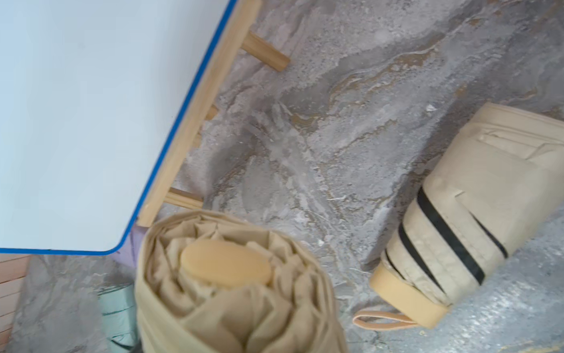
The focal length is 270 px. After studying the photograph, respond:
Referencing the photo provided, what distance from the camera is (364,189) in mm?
271

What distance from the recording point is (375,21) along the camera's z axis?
26.6 cm

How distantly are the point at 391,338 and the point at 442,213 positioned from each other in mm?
123

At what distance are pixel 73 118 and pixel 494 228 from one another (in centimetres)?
31.2

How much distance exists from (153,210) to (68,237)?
0.092m

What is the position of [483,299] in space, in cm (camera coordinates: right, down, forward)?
(15.6, 9.2, 24.6)

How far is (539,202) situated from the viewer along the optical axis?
0.202m

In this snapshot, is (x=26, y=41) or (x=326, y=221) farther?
(x=326, y=221)

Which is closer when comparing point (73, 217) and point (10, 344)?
point (73, 217)

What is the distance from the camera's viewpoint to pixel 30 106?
0.166 metres

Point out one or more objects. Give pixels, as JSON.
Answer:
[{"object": "beige black-striped umbrella", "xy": [233, 326]}]

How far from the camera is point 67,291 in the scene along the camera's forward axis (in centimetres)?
45.0

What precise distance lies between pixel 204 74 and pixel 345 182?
0.530 feet

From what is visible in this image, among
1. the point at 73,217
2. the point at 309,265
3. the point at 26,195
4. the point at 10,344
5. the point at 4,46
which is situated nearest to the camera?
the point at 309,265

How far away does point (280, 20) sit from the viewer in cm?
29.3

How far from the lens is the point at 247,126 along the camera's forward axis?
0.309 metres

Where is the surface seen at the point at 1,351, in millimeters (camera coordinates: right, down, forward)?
(-769, 452, 579)

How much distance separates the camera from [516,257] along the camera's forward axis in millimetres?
240
